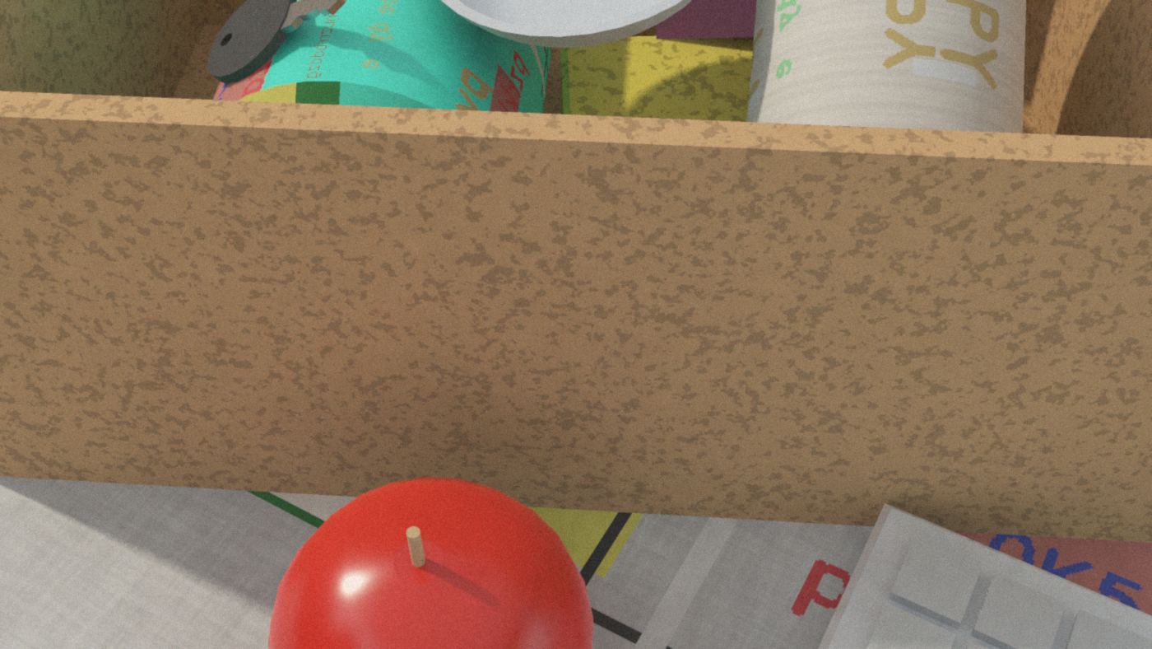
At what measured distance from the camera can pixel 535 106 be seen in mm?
336

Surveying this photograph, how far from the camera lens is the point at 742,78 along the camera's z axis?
0.359m

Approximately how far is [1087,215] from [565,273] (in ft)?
0.324

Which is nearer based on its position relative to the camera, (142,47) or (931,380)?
(931,380)

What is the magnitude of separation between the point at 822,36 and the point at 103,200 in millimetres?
161

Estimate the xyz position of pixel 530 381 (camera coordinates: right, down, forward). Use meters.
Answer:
(-0.010, 0.013, 0.278)

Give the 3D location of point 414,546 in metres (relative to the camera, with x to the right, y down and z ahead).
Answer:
(-0.030, 0.041, 0.230)

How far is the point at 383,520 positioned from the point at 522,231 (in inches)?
2.46

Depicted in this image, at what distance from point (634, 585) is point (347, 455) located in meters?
0.076

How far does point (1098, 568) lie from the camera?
11.94 inches

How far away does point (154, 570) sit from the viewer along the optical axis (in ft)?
0.999

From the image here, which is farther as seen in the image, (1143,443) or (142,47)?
(142,47)

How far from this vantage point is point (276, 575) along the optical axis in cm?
30.3

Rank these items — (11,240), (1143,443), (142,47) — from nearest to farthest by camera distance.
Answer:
(11,240), (1143,443), (142,47)

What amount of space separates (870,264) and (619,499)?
3.88 inches

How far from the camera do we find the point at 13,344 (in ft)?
0.924

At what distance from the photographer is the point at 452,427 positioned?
293 mm

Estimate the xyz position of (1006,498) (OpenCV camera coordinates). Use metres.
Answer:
(0.103, 0.041, 0.299)

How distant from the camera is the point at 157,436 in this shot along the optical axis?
30.5 centimetres

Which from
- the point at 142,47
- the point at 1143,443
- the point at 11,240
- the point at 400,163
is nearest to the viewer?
the point at 400,163

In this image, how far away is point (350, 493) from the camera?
31.7 cm

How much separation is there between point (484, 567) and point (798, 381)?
0.081 m

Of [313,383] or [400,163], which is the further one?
[313,383]
